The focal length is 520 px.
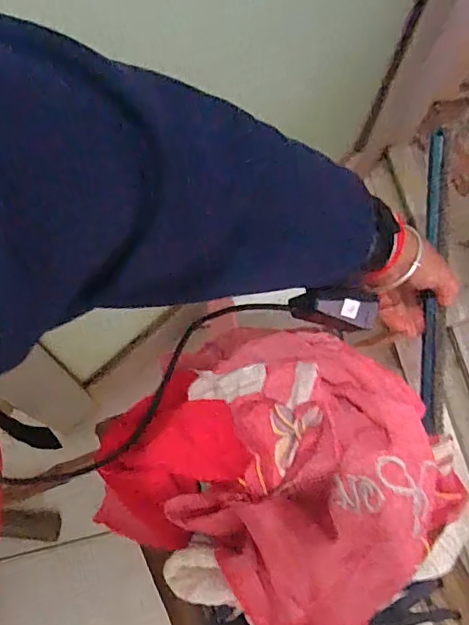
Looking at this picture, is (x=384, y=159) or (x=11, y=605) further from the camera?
(x=384, y=159)

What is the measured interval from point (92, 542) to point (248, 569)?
1.291ft

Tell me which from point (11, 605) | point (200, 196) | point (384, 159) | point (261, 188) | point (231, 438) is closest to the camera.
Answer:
point (200, 196)

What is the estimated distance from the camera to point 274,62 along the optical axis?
1.976 ft

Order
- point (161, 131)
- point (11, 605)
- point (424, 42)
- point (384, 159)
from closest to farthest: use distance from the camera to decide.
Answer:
point (161, 131)
point (11, 605)
point (424, 42)
point (384, 159)

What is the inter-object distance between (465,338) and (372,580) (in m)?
0.491

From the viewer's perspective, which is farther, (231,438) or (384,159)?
(384,159)

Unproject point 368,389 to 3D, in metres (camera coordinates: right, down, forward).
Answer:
(0.094, 0.058, 0.372)

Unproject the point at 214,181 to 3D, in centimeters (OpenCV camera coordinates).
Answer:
(-1.1, -6.3, 27.3)

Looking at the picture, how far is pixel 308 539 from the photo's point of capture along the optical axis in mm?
308

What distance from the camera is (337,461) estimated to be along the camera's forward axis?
1.099ft

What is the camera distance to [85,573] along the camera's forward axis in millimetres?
617

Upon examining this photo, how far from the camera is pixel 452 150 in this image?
1002 millimetres

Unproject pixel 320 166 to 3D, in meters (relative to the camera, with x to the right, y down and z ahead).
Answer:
(0.051, -0.086, 0.343)

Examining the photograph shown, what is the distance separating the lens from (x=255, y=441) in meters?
0.343

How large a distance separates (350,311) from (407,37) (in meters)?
0.355

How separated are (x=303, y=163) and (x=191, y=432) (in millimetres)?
205

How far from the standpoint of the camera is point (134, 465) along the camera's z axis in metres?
0.394

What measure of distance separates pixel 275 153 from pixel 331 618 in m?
0.290

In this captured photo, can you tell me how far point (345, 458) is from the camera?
1.091ft

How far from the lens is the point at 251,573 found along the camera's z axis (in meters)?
0.315

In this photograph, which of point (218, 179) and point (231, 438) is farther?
point (231, 438)

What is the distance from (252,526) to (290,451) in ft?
0.183
